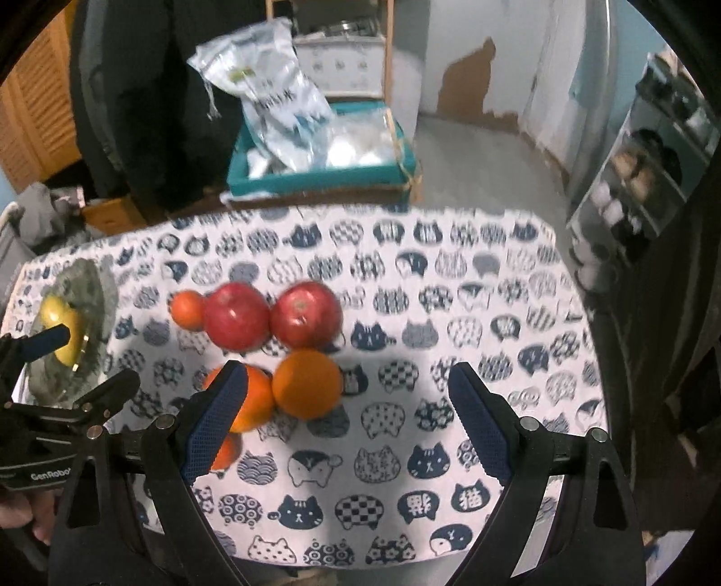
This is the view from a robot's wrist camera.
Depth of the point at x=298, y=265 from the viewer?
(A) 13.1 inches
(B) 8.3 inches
A
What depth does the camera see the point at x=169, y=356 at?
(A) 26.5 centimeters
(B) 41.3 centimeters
A
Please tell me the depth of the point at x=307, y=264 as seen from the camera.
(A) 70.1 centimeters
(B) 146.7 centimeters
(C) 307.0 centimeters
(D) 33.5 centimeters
D
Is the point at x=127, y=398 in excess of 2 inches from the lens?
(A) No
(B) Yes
B
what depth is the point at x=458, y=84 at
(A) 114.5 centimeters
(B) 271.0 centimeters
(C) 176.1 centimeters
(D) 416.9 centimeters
A
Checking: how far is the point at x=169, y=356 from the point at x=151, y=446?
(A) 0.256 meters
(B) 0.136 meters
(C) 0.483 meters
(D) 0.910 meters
A
